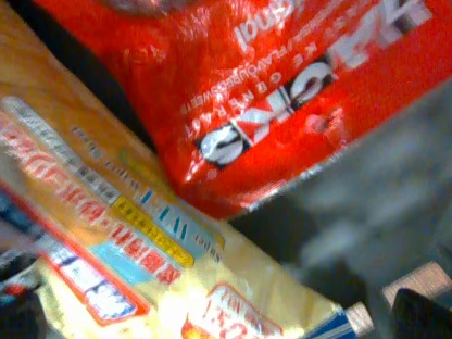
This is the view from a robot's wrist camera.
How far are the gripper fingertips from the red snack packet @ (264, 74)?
7cm.
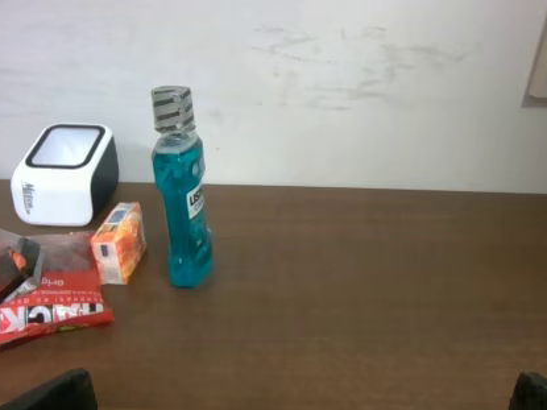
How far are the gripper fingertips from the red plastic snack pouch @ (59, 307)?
31cm.
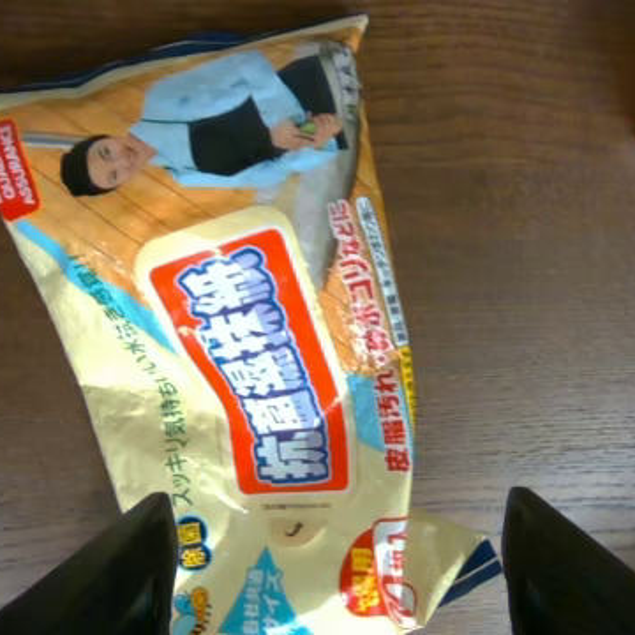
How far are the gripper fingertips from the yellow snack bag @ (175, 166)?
11cm.
